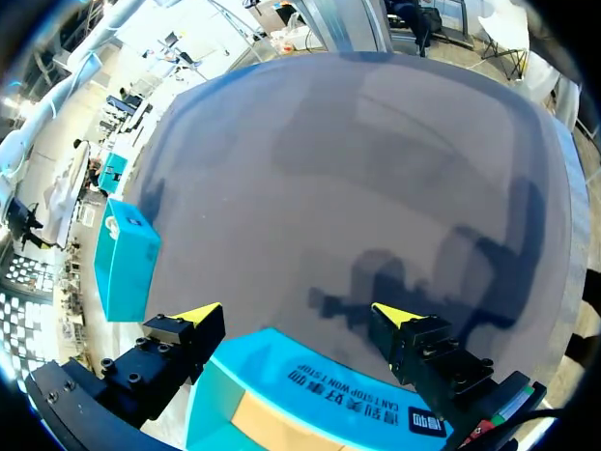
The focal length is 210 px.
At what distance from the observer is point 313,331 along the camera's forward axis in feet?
0.872

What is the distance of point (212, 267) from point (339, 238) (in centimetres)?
25.3

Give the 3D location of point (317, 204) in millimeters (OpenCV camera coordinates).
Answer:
(26, -33, 313)

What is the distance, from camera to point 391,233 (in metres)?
0.258

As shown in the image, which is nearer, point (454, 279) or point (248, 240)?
point (454, 279)

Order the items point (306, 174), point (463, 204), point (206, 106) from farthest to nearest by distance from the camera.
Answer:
point (206, 106)
point (306, 174)
point (463, 204)

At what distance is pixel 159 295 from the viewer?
0.436 m

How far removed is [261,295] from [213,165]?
1.078ft

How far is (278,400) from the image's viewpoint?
0.436 feet

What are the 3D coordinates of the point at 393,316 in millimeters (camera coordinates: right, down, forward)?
(48, 46, 90)

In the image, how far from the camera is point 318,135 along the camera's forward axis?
345mm

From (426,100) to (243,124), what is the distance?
16.07 inches

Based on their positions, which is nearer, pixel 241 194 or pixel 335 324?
pixel 335 324

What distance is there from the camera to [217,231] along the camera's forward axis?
0.386m

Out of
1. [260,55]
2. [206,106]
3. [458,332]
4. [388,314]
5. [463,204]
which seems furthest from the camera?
[260,55]

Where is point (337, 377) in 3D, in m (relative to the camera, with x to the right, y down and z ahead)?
(0.047, 0.189, 0.201)

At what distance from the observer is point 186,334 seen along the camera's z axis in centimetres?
6.3

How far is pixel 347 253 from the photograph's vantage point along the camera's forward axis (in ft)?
0.907

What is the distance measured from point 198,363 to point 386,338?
0.302 ft

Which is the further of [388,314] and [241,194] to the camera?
[241,194]

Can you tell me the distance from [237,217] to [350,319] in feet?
0.867

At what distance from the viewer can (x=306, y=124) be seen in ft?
1.190

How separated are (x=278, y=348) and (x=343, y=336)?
0.090 metres
